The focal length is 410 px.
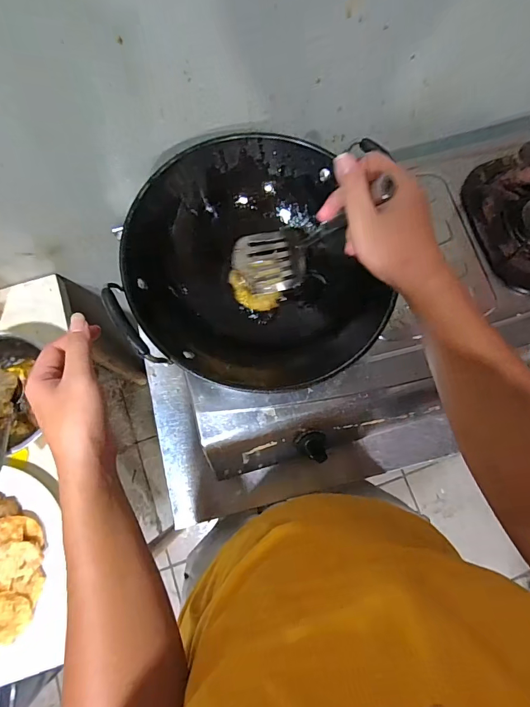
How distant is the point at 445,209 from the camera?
1.950ft

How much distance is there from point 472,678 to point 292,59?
575 mm

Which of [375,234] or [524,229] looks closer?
[375,234]

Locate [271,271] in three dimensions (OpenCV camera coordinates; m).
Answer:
(0.008, -0.107, 0.533)

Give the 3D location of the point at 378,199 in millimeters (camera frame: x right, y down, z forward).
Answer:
(93, -125, 331)

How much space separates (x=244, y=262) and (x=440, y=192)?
1.034ft

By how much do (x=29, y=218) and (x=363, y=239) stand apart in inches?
20.24

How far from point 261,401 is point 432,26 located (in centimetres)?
50.0

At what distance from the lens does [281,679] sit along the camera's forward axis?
228 millimetres

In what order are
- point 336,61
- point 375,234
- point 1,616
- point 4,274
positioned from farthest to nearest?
point 4,274
point 1,616
point 336,61
point 375,234

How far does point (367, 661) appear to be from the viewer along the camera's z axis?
216mm

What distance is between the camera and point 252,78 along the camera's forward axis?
19.00 inches

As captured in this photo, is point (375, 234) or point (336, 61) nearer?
point (375, 234)

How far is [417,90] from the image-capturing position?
0.560 m

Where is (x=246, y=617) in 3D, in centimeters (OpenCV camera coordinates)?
(-1.3, 19.5, 30.0)

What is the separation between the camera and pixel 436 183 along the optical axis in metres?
0.601

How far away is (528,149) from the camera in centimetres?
58.7

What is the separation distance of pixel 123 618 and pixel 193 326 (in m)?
0.304

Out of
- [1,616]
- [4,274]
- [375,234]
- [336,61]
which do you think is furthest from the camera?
[4,274]

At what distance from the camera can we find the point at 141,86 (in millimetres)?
450

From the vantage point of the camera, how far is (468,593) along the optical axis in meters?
0.251

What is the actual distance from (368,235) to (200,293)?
0.239 metres

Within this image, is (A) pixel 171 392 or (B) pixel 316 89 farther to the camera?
(A) pixel 171 392
